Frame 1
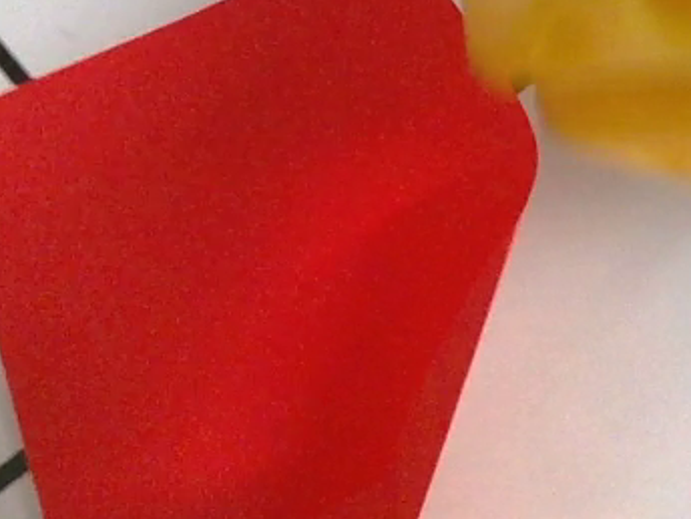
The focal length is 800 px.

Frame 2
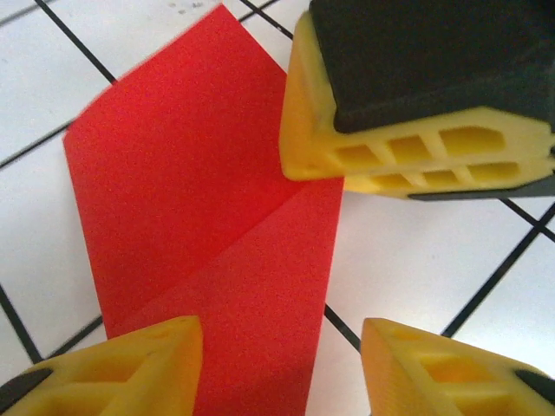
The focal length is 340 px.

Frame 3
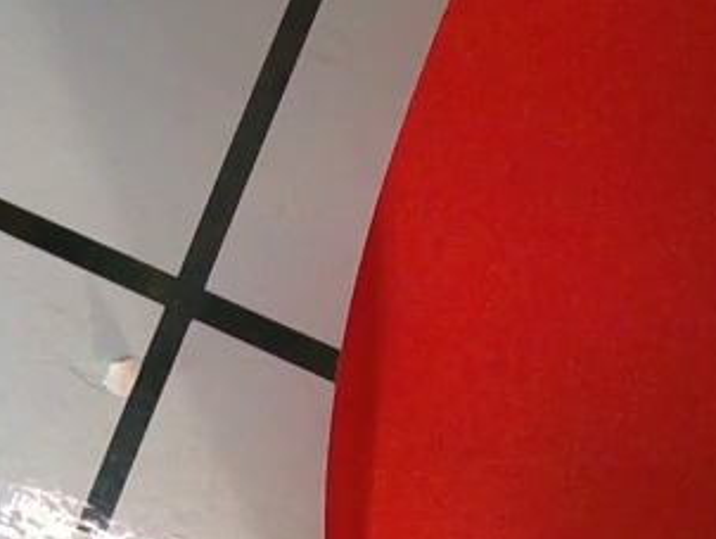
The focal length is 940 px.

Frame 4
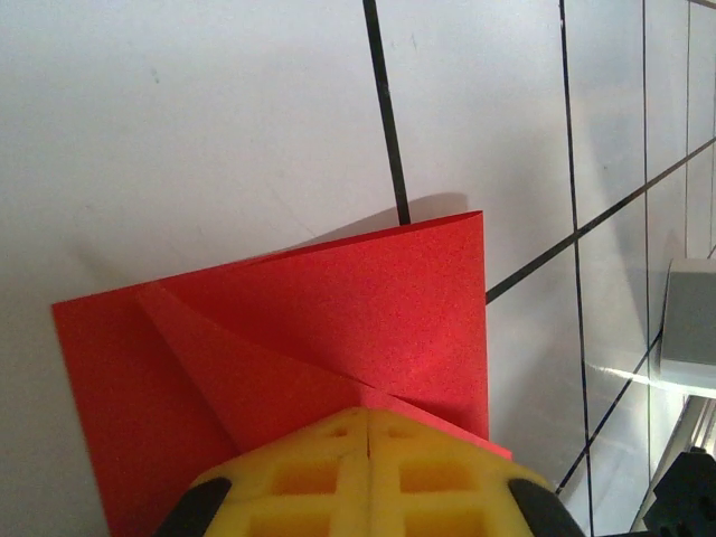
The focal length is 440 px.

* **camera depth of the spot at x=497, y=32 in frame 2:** 5 cm
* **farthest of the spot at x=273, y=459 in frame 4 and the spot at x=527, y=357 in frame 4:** the spot at x=527, y=357 in frame 4
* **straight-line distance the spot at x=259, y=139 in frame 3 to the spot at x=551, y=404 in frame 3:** 5 cm
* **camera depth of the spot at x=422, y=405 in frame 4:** 10 cm
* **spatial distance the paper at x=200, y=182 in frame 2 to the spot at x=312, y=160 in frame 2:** 8 cm
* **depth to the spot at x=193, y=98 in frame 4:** 7 cm
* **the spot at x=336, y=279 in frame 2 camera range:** 15 cm
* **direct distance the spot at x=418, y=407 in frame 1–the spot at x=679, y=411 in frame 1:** 5 cm
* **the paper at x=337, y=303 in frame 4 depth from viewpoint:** 9 cm
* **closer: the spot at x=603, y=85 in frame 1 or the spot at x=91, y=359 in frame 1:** the spot at x=603, y=85 in frame 1
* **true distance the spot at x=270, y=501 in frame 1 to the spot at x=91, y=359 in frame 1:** 4 cm
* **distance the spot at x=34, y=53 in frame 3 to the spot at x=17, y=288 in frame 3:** 3 cm
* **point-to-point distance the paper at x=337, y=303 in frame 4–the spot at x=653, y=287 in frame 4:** 25 cm
